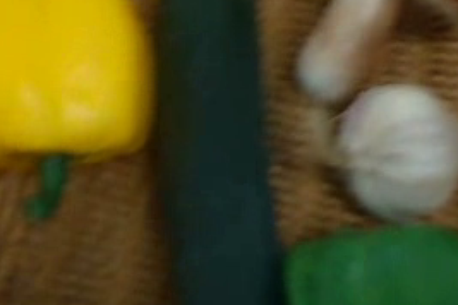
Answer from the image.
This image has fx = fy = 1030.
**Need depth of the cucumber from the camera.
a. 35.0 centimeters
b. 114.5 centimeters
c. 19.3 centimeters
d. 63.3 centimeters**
a. 35.0 centimeters

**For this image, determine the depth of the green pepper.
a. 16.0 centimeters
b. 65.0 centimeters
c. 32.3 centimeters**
c. 32.3 centimeters

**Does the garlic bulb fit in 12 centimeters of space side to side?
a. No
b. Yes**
b. Yes

